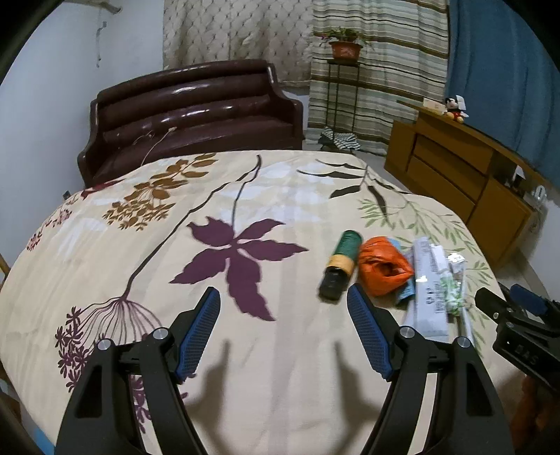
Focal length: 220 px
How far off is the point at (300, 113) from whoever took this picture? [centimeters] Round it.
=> About 160 cm.
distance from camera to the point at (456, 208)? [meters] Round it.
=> About 1.05 m.
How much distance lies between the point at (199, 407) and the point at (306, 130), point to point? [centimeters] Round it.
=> About 249 cm.
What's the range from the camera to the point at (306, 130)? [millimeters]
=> About 2202 mm.
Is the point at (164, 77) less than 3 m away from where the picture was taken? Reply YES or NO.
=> YES.
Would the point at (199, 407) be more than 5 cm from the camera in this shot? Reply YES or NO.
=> YES.
